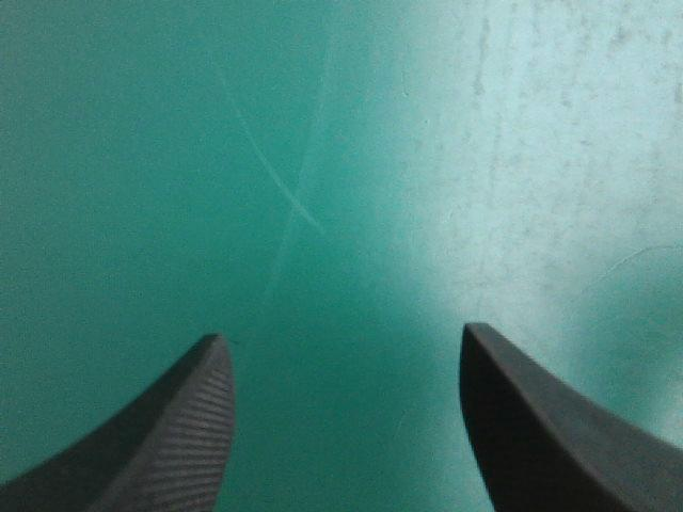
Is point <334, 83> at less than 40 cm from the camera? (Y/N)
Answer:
Y
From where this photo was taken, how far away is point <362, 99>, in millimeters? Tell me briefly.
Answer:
Point <362, 99> has a depth from the camera of 238 mm.
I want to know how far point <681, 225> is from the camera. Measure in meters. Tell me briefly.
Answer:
The depth of point <681, 225> is 0.215 m.
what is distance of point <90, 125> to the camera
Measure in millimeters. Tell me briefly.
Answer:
Measured from the camera, point <90, 125> is 253 mm away.
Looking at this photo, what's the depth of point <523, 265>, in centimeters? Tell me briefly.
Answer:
Point <523, 265> has a depth from the camera of 22.0 cm.
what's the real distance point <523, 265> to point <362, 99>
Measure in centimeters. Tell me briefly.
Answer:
Point <523, 265> and point <362, 99> are 10.0 cm apart.
